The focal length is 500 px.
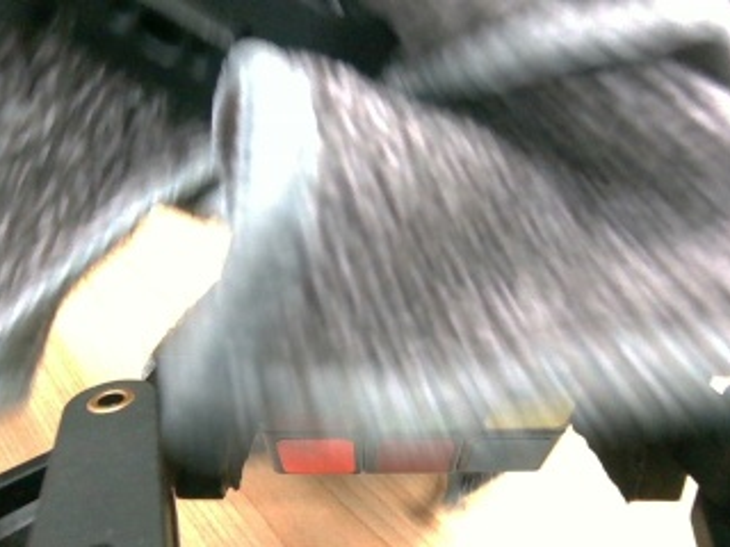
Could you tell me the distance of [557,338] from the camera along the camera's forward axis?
6.5cm

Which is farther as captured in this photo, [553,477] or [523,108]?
[553,477]

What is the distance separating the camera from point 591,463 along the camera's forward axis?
0.168 meters

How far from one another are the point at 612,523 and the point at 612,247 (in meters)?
0.128

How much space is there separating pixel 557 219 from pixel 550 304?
0.039ft

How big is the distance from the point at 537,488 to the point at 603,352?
116 millimetres

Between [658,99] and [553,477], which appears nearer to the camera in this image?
[658,99]

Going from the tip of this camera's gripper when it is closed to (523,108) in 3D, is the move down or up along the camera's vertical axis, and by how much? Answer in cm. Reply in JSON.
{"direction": "up", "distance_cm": 3.0}

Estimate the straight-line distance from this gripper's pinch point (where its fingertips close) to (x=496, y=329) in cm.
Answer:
4.7

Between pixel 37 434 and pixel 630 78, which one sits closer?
pixel 630 78

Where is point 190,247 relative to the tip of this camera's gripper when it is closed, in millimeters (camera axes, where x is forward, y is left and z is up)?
(111, 88, 18)

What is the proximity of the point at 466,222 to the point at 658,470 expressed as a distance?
0.151ft

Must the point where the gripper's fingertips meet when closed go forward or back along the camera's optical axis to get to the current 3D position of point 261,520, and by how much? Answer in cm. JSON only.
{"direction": "forward", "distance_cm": 3.7}

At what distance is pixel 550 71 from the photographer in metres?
0.068

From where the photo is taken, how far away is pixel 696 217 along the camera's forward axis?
66 mm

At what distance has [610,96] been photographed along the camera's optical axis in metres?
0.068

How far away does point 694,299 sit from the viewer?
6.4 cm

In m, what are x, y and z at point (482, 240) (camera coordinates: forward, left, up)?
(0.067, -0.016, 0.004)

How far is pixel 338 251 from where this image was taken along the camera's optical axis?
64 millimetres

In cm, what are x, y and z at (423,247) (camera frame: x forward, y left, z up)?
(6.6, -0.8, 0.3)

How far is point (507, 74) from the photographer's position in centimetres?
6.8

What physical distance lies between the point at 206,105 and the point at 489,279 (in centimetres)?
4.4

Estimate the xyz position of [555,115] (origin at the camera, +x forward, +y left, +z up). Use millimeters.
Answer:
(69, -27, 22)

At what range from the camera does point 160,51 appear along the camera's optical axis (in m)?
0.063

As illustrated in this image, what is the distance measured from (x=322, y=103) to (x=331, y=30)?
1.1 centimetres
